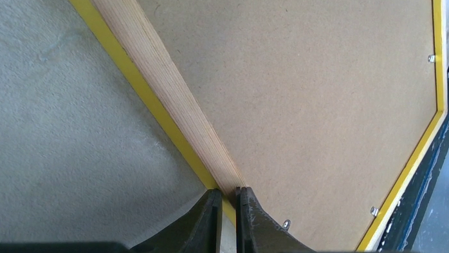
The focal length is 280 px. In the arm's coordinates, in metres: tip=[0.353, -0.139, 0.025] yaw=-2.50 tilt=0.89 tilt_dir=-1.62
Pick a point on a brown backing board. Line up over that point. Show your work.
Brown backing board: pixel (305, 69)
Where the gripper would land: (217, 187)
Gap right in the picture ≈ 0.069 m
Gap up in the picture ≈ 0.069 m
Picture right, in the arm's axes = (cos(yaw), sin(yaw)) = (cos(-2.50), sin(-2.50)) = (-0.801, -0.598)
Picture up, in the arm's axes = (-sin(yaw), cos(yaw)) = (0.598, -0.801)
Move = gap right × picture right + gap up × picture up = 0.069 × (-0.801, -0.598) + 0.069 × (0.598, -0.801) = (-0.014, -0.097) m
Target = tip + move = (0.353, -0.139) + (-0.014, -0.097) = (0.339, -0.236) m
Distance to move = √((-0.014)² + (-0.097)²) = 0.098 m
Lined up before the move (within 0.02 m)? 0.098 ≥ 0.02, so no
